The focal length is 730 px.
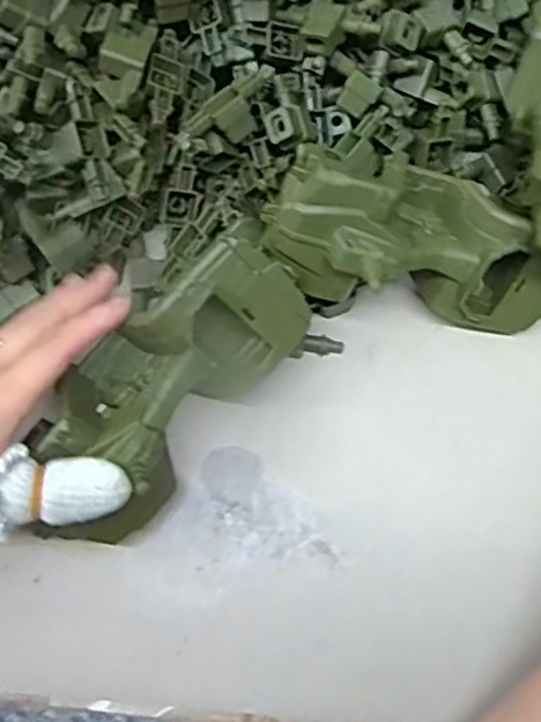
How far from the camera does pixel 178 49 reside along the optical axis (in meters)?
0.43

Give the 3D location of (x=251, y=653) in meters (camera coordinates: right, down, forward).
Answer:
(-0.010, 0.157, 0.407)

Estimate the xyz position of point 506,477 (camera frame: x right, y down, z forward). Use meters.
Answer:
(0.138, 0.068, 0.422)

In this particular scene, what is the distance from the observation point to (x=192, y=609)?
413 mm

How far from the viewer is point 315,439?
17.19 inches

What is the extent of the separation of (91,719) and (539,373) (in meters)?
0.32

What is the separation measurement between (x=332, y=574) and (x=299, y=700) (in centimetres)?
6.5

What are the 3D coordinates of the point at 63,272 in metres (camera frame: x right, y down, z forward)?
(-0.118, -0.051, 0.421)

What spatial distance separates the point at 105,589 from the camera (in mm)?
416

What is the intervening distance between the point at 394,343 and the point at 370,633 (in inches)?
6.57

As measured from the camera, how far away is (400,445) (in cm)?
43.0

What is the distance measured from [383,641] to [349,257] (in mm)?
210

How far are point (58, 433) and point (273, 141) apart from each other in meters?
0.20

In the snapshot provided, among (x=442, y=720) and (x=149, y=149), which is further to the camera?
(x=149, y=149)

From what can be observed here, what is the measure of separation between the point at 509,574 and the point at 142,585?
0.20 metres

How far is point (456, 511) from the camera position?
417 mm

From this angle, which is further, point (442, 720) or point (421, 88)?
point (421, 88)

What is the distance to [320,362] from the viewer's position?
0.45 metres

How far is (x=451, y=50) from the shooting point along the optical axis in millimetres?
434

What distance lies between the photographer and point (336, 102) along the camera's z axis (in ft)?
1.45
